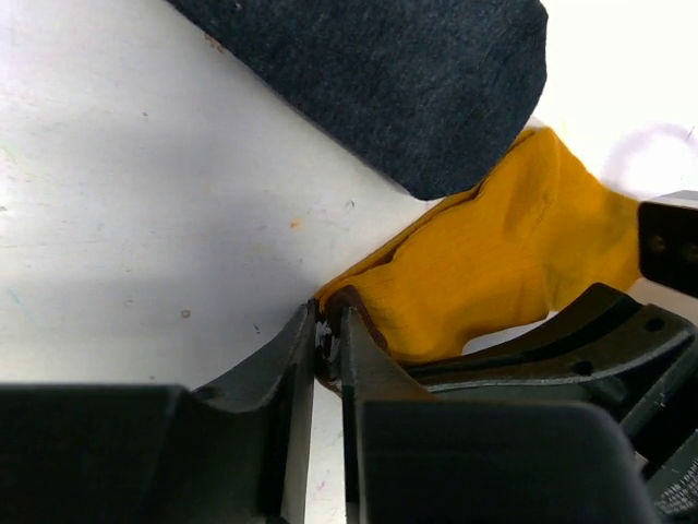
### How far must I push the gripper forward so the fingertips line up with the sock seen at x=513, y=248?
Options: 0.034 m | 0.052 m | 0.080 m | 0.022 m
0.052 m

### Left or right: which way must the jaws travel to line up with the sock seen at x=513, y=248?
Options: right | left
right

